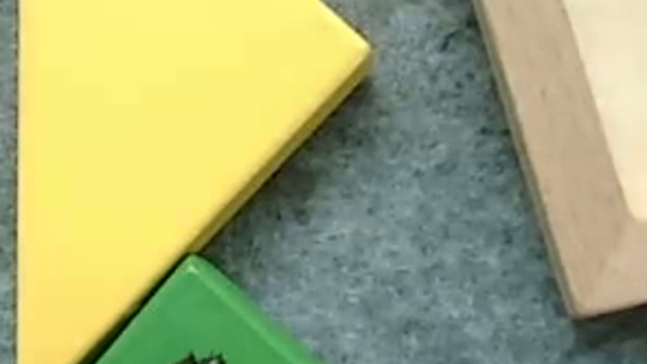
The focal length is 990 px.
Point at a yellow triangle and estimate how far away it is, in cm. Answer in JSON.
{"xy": [139, 71], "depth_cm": 13.8}
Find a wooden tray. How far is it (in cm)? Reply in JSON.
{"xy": [542, 91], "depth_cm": 12.8}
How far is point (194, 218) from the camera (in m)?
0.14
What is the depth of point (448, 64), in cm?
13.9
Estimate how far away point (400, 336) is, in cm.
13.8
